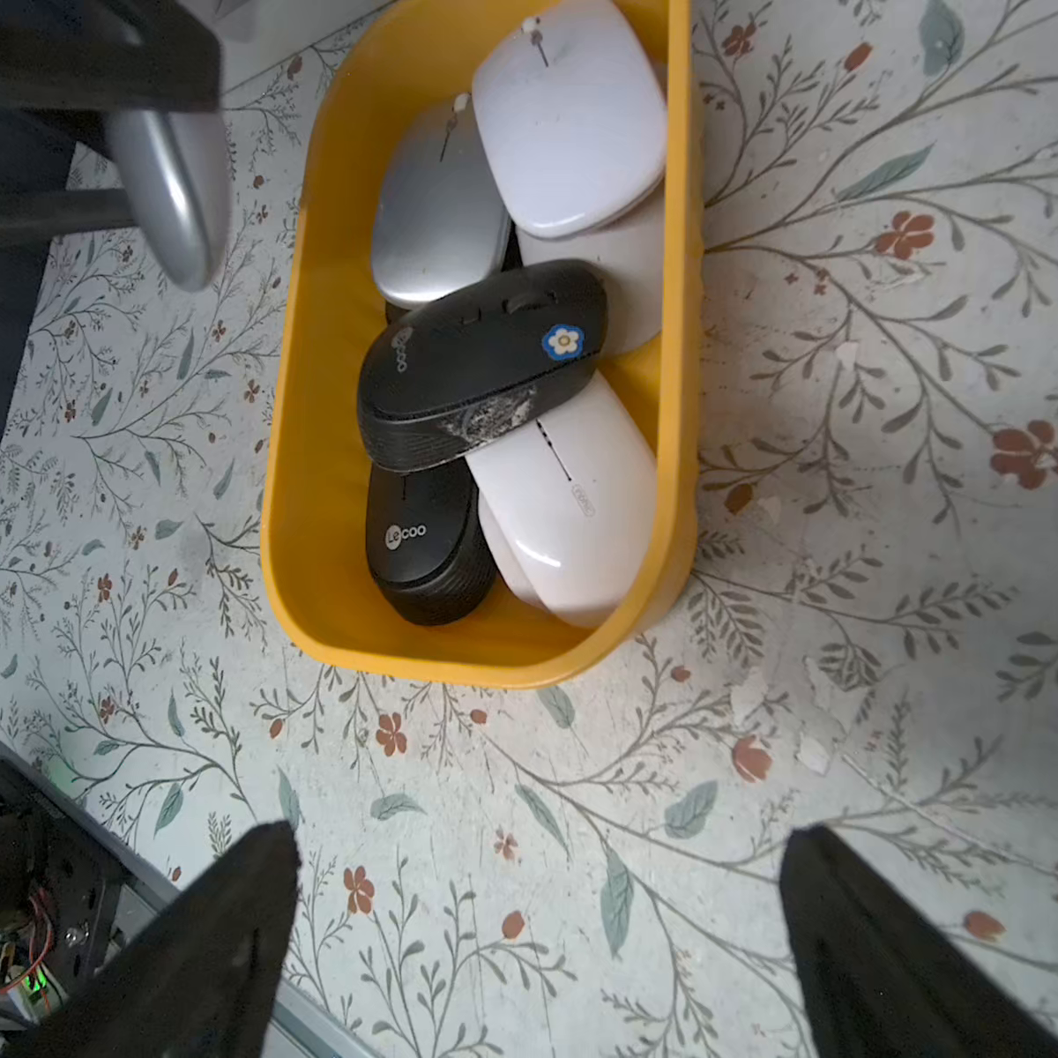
Query: For my lab report, what is the width of the black mouse @ (485,358)? Tell me briefly.
Result: My estimate is 4.8 centimetres.
Query: In the actual world, the black mouse @ (485,358) is how far from the storage box @ (426,46)? Tell me briefly.
Result: It comes to 14.7 centimetres.
Query: How long is it, the black mouse @ (485,358)? Tell me briefly.
Result: I make the black mouse @ (485,358) about 8.9 centimetres.
Query: Report the depth value at the black mouse @ (485,358). Tell me briefly.
Result: It's about 18.6 centimetres away.
